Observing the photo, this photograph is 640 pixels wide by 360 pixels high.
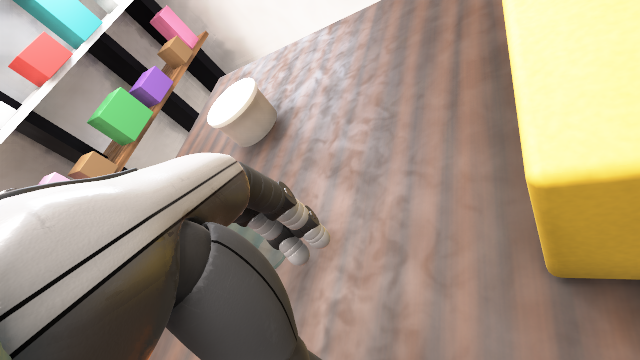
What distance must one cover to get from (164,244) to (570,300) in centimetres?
28.1

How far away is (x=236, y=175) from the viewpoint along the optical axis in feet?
0.400

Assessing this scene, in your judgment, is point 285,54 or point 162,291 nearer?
point 162,291

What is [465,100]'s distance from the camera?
39.3cm

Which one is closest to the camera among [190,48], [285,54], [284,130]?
[284,130]

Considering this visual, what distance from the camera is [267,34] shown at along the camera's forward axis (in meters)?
2.593

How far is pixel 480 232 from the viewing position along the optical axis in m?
0.298

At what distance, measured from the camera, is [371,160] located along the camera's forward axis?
424 mm

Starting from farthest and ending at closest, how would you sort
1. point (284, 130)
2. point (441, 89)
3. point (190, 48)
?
point (190, 48) → point (284, 130) → point (441, 89)

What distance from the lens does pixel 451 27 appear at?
1.591 ft

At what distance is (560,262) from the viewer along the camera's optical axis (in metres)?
0.221

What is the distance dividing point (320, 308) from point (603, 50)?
306mm

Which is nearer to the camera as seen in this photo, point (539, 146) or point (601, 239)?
point (539, 146)

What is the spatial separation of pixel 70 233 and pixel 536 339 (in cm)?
28.7

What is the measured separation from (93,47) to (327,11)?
151.2 centimetres

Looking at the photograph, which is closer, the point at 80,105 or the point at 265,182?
the point at 265,182

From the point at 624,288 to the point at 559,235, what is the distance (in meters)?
0.085

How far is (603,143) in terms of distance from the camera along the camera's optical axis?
0.150 m

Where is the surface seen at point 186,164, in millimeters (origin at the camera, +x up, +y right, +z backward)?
(5, -42, -104)

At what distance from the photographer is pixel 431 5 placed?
1.792ft

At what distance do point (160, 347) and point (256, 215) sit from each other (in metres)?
0.378

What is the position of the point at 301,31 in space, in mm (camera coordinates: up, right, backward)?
(1136, -141, -2505)

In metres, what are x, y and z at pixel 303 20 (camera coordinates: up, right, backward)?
(1.180, -0.122, -2.425)
